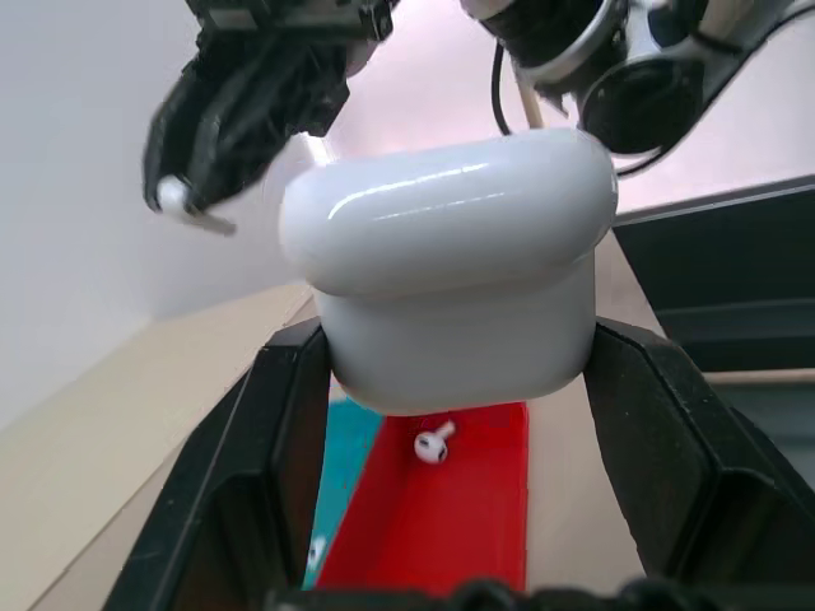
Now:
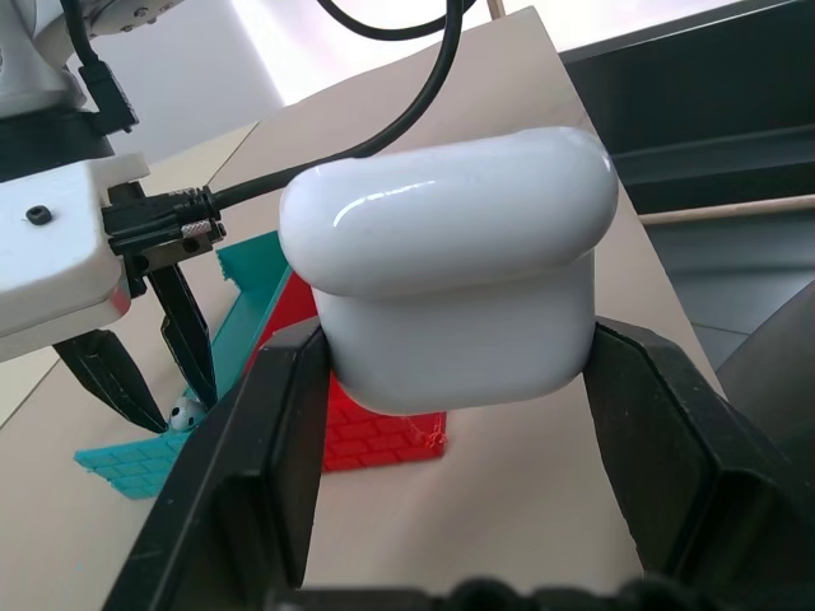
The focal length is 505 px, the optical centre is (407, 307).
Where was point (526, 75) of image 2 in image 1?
hidden
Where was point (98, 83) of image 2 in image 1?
moved
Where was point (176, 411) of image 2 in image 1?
hidden
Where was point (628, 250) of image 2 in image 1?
hidden
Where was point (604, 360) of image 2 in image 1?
on the gripper
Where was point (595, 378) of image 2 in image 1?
on the gripper
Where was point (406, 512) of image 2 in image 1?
out of view
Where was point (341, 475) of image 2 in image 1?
out of view
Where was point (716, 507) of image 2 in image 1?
on the gripper
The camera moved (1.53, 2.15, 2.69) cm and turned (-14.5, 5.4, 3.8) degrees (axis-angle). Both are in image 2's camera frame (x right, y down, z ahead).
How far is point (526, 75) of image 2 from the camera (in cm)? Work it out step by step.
Same point in image 1: hidden, so can't triangulate
Depth by eye ~ 42.5 cm
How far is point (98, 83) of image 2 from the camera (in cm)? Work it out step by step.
Same point in image 1: it moved, so can't triangulate
Depth by eye ~ 17.5 cm
